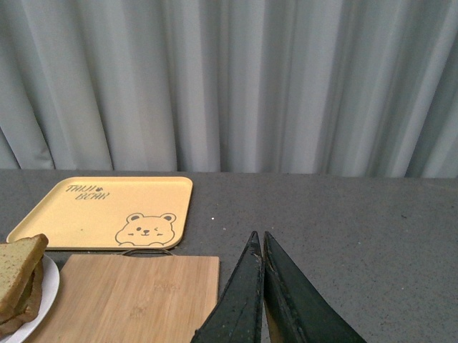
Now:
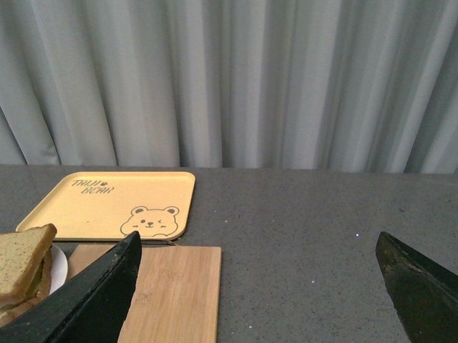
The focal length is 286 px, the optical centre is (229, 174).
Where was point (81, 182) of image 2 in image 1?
[75, 188]
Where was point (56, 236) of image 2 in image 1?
[49, 246]
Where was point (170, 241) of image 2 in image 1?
[167, 250]
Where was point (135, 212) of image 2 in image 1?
[131, 219]
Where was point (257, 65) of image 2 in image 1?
[256, 68]
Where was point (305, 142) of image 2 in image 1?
[305, 146]
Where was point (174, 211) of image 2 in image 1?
[171, 218]
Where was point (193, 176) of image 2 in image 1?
[190, 181]
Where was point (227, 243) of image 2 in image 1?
[226, 252]
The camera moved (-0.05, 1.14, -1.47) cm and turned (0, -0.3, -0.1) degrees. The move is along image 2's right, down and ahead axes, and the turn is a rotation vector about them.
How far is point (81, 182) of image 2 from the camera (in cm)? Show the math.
Match in image 1: (75, 188)
Lens distortion: small
Without the rotation = (75, 188) rotated by (0, 0.3, 0.1) degrees = (77, 188)
Shift in y = 188 - 182 = 6 px, too small to triangulate
Depth ~ 66.1 cm
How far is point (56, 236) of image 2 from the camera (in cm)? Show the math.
Match in image 1: (49, 246)
Lens distortion: small
Without the rotation = (49, 246) rotated by (0, 0.3, 0.1) degrees = (51, 245)
Shift in y = 245 - 236 = 9 px, too small to triangulate
Depth ~ 50.1 cm
